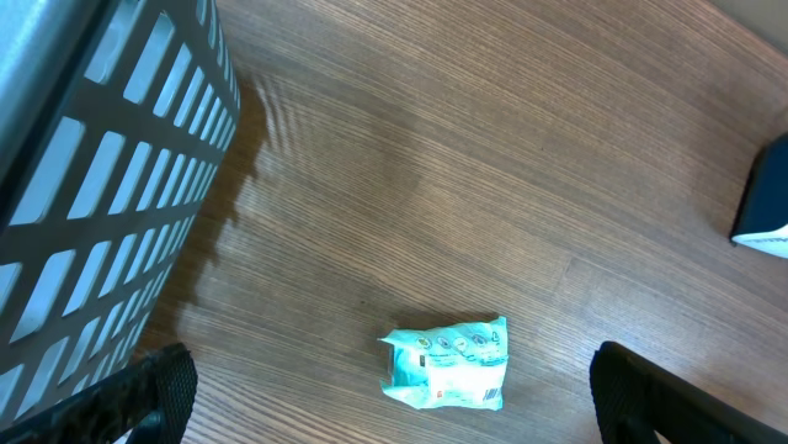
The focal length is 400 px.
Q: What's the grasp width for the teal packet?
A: 0.061 meters
